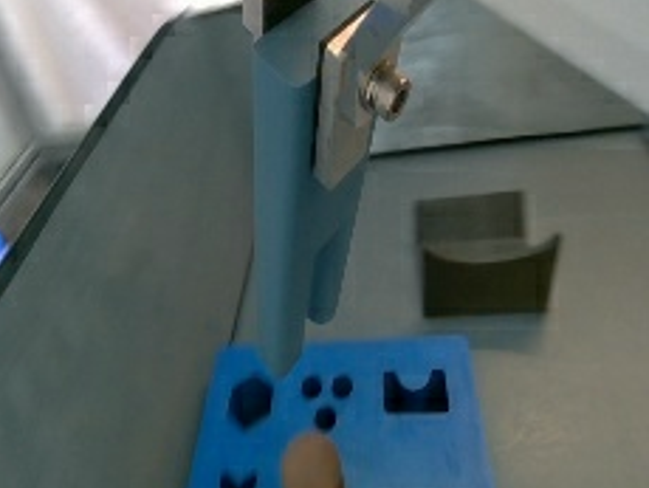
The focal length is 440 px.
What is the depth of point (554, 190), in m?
0.534
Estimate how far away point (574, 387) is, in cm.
38.7
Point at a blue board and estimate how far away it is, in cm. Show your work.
Position in the image: (402, 416)
Edge pixels: (196, 458), (486, 458)
Size in pixels = 486 - 196 = 290 px
True size ≈ 22.6 cm
Depth = focal length × true size / size in pixels = 440 × 22.6 / 290 = 34.3 cm
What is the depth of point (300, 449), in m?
0.299
